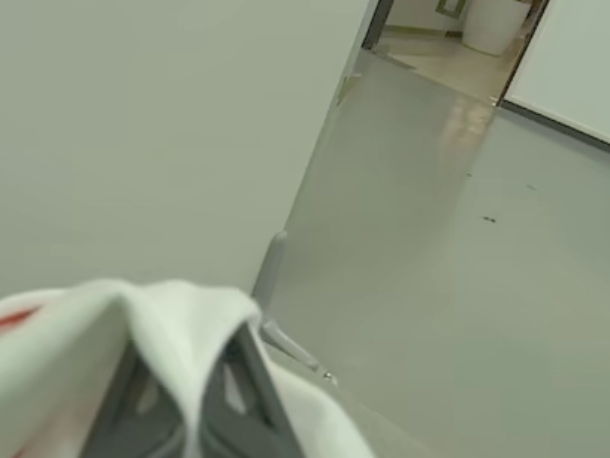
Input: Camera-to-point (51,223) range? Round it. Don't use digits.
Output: thirty inches
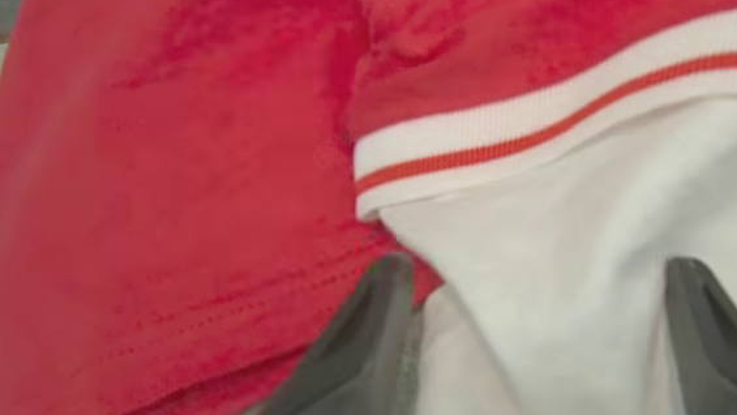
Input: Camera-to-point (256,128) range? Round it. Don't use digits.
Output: six inches
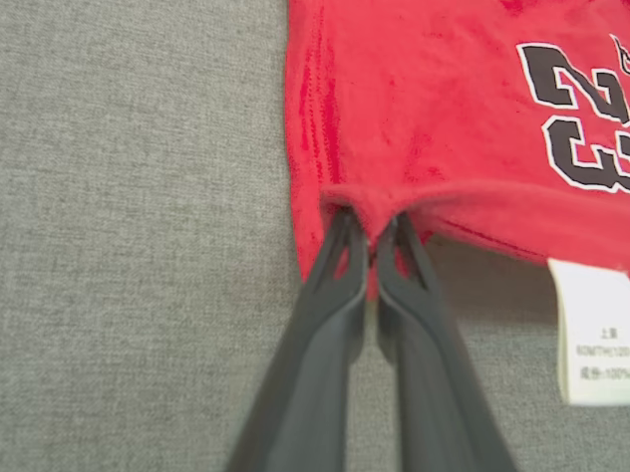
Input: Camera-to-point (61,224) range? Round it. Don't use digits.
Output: six inches
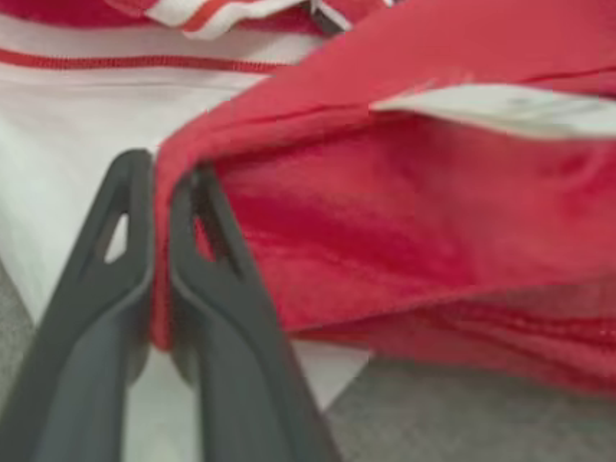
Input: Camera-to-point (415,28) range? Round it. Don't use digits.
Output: six inches
